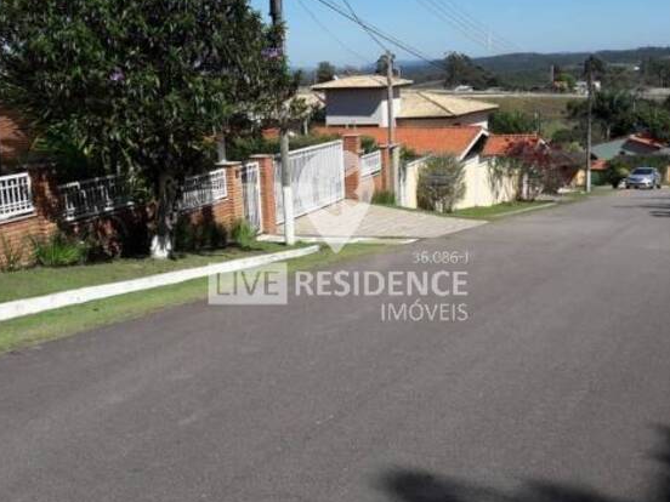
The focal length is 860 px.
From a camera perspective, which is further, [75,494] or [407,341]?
[407,341]

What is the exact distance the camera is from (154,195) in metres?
14.0

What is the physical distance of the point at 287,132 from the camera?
47.3 ft

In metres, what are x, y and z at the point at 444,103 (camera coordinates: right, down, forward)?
(7.25, -9.74, 56.83)

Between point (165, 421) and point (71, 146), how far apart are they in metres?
8.73

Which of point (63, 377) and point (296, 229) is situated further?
point (296, 229)

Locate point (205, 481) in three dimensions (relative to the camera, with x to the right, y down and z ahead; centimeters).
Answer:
(-73, 131, 492)

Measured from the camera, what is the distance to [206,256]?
1487cm

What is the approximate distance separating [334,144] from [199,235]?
9178 mm

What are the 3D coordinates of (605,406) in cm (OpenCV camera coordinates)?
(195, 113, 626)

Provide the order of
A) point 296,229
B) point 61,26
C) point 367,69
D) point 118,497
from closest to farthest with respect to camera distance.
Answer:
point 118,497 → point 61,26 → point 296,229 → point 367,69

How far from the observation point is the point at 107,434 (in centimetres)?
569

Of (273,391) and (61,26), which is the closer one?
(273,391)

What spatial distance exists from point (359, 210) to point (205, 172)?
28.1 ft

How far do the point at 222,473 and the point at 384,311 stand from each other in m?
5.17

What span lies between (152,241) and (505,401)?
8.92 meters

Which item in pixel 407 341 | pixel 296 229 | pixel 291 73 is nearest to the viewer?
pixel 407 341

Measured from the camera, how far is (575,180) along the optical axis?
6459 centimetres

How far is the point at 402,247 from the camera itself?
17277 mm

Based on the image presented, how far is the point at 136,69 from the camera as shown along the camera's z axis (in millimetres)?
11383

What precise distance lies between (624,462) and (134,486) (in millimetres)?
2886

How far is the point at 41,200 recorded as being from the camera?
495 inches

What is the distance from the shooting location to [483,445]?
5.48 metres
